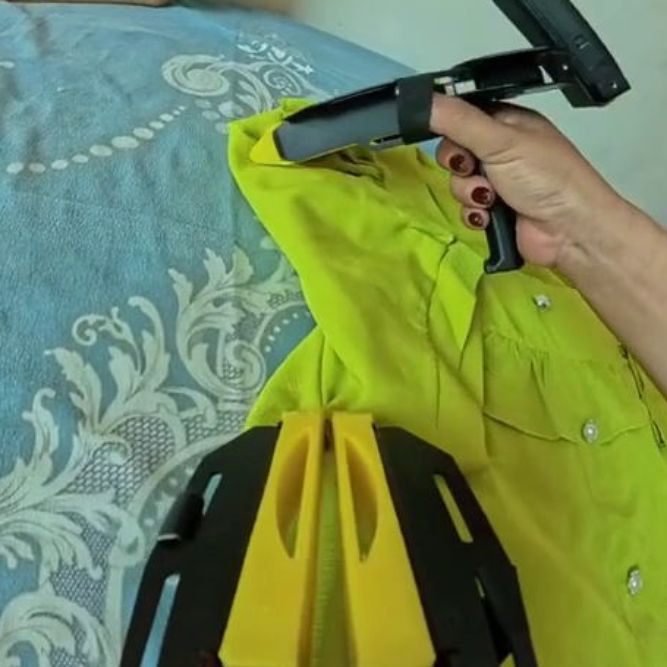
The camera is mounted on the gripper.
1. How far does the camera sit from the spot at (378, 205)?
Approx. 29.7 cm.
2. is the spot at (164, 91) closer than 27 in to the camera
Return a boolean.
True
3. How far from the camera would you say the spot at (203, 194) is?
Approx. 27.7 cm.
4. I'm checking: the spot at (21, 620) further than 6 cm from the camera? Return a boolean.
True
